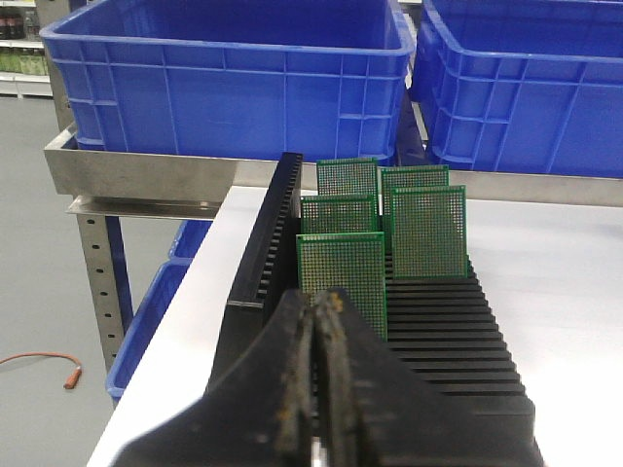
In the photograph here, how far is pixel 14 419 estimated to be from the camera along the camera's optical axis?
42.66 inches

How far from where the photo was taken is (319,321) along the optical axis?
10.3 cm

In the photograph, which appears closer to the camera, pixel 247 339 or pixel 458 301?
pixel 247 339

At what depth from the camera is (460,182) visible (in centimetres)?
58.6

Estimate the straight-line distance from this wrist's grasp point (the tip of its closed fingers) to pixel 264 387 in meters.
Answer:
0.05

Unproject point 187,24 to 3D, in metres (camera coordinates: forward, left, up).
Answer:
(0.779, 0.201, 0.305)

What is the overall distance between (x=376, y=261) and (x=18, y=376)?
1.21 m

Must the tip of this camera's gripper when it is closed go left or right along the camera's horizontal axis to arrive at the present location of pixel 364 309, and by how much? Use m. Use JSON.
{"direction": "right", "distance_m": 0.037}

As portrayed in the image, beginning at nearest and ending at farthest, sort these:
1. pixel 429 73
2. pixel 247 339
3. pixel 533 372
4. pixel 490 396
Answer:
pixel 247 339, pixel 490 396, pixel 533 372, pixel 429 73

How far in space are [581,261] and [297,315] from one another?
0.47m

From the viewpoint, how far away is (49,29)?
53.7 cm

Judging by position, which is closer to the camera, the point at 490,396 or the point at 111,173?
the point at 490,396

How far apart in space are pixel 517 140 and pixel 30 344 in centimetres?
129.1

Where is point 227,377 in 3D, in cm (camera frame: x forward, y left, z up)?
(7.5, 1.3, -2.5)

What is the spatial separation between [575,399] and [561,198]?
1.057 ft

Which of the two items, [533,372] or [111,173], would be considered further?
[111,173]

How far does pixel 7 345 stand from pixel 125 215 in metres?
0.91

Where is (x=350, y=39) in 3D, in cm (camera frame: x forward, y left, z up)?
(78.2, -6.3, 28.3)

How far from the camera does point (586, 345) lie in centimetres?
37.8

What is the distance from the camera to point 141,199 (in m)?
0.63

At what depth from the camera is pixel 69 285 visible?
1498mm

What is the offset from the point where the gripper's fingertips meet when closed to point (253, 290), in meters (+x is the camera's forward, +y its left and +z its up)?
(0.150, 0.032, -0.010)

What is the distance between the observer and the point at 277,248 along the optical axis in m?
0.31

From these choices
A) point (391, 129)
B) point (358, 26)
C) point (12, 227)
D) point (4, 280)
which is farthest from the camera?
point (12, 227)

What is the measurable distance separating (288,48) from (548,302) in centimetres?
35.6

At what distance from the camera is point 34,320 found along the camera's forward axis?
1357 millimetres

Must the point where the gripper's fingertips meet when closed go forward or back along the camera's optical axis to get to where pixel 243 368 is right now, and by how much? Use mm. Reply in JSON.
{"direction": "back", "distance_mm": 39}
